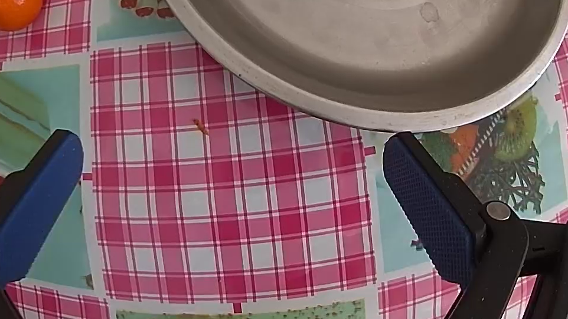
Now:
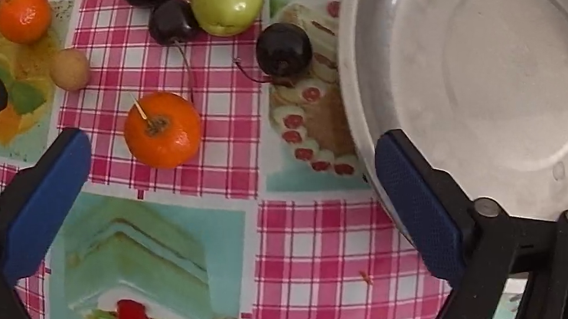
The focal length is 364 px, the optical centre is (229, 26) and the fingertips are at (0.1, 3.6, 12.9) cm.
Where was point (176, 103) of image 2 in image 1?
out of view
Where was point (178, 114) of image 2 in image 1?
out of view
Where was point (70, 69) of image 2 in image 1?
out of view
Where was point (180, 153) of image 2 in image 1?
[18, 8]
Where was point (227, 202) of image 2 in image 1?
[65, 58]
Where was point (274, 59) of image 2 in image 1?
out of view
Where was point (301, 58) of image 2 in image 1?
out of view
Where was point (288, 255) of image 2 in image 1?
[118, 103]
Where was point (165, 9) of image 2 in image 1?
out of view
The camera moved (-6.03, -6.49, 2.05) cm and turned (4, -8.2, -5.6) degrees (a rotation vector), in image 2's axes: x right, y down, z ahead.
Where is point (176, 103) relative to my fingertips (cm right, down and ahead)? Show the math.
Same point in image 1: out of view, so can't triangulate
Estimated depth ≈ 16.6 cm
Right of the camera = (x − centre x) × depth ÷ focal length = (176 − 229) × 16.6 ÷ 364 = -2.4 cm
Down from the camera = (y − centre y) × depth ÷ focal length = (103 − 26) × 16.6 ÷ 364 = 3.5 cm
Offset = (right, down, depth) − fingertips = (-2.4, 3.5, 16.6) − (0.1, 3.6, 12.9) = (-2.5, -0.1, 3.7) cm
Would the fingertips close on that exact spot? no
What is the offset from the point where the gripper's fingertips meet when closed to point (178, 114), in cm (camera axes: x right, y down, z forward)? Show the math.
Same point in image 1: out of view, so can't triangulate
Estimated depth ≈ 16.1 cm
Right of the camera ≈ -2.4 cm
Down from the camera ≈ 4.0 cm
Offset = (right, down, depth) − fingertips = (-2.4, 4.0, 16.1) − (0.1, 3.6, 12.9) = (-2.5, 0.4, 3.2) cm
Would the fingertips close on that exact spot? no
